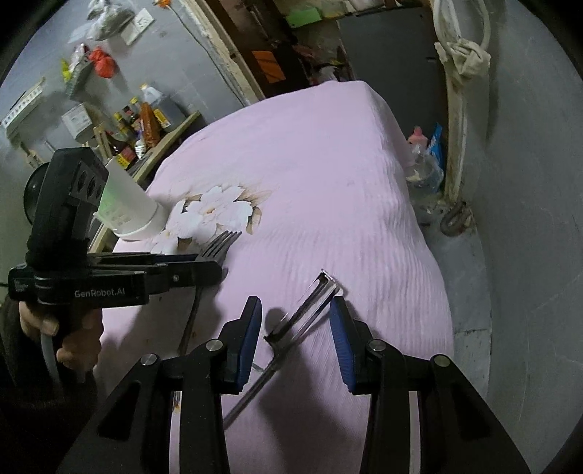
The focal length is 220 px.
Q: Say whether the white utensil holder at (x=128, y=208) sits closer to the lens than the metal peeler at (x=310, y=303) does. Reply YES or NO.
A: NO.
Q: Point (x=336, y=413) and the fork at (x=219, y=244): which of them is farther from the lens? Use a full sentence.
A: Of point (x=336, y=413) and the fork at (x=219, y=244), the one farther from the camera is the fork at (x=219, y=244).
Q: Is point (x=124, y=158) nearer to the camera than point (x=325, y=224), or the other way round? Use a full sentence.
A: Looking at point (x=325, y=224) and point (x=124, y=158), the camera sits closer to point (x=325, y=224).
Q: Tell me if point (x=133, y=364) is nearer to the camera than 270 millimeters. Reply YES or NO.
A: YES.
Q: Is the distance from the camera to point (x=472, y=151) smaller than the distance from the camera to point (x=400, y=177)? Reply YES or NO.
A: NO.
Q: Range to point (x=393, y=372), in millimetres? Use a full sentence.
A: From the viewpoint of this photo, point (x=393, y=372) is 63 millimeters away.
